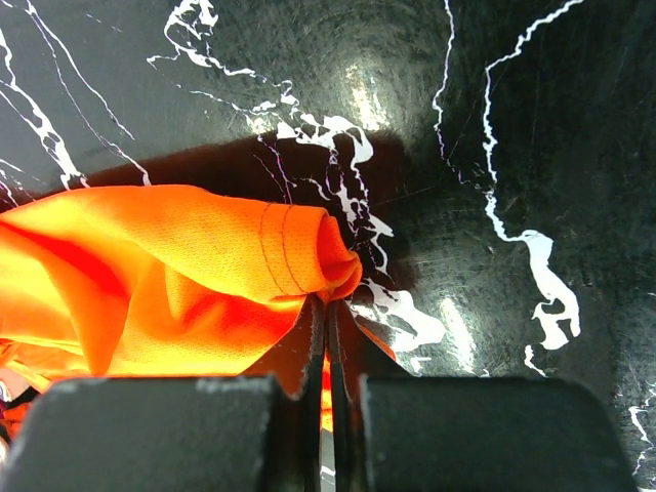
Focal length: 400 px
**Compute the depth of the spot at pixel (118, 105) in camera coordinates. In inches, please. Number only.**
5.7

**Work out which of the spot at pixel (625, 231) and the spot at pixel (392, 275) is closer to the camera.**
spot at pixel (625, 231)

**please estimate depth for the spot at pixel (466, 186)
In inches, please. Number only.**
4.4

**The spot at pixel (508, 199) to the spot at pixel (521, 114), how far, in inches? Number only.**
0.9

